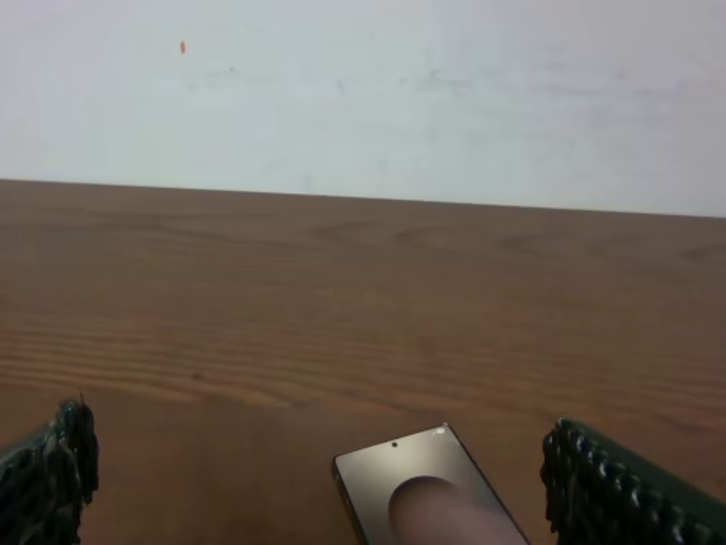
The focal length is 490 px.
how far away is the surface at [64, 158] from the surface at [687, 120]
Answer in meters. 0.743
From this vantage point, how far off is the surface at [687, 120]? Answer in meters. 0.583
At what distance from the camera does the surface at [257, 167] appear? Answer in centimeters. 59.7
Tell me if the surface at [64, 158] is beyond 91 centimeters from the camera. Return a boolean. false
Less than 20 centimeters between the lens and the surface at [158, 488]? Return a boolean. false
